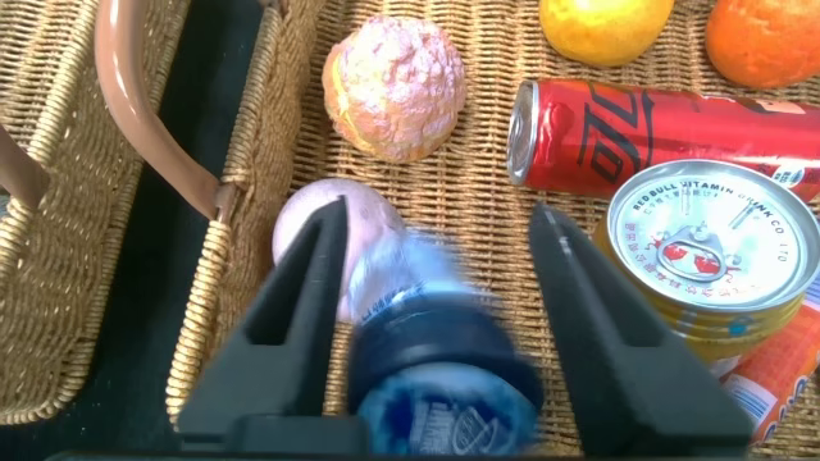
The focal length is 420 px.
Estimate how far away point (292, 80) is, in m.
0.22
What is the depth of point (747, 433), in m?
0.07
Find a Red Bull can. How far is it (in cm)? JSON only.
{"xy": [711, 250], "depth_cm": 13.3}
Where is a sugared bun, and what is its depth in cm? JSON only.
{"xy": [392, 87], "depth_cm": 19.4}
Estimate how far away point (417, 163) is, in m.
0.25
